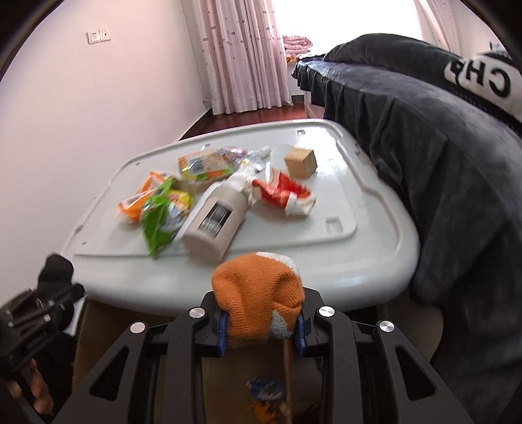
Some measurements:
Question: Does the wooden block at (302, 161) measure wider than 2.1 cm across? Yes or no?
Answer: yes

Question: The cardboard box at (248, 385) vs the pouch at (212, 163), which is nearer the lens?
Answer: the pouch

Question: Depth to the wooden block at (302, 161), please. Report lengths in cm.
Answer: 27.1 cm

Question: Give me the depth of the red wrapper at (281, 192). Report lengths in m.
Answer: 0.221 m

